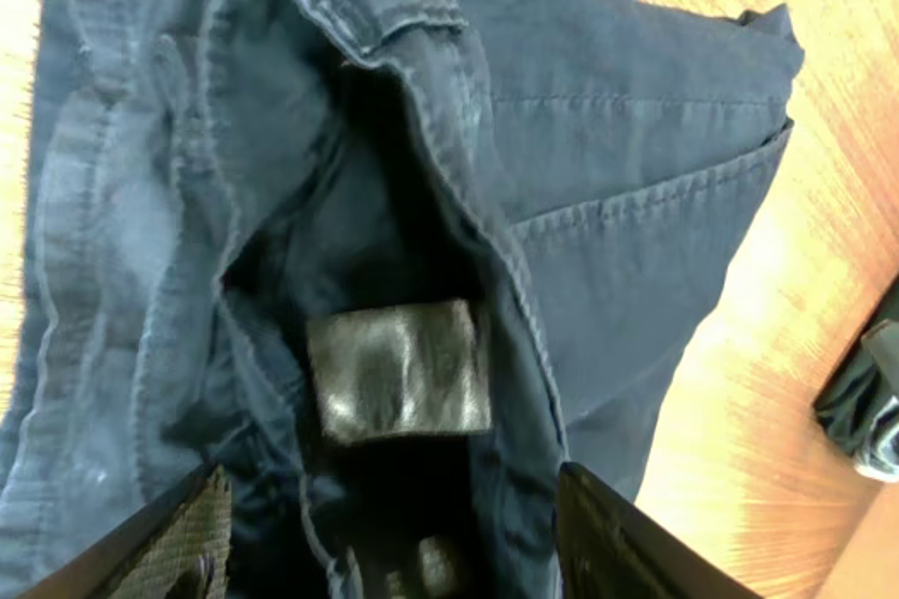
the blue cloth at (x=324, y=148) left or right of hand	left
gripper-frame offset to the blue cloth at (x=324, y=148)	16 mm to the left, 45 mm up, 60 mm forward
